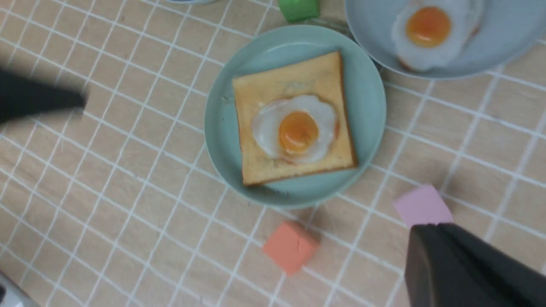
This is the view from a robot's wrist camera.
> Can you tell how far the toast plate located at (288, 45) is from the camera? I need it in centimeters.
Maybe 41 cm.
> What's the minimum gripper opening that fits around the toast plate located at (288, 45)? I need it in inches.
I'd say 7 in.
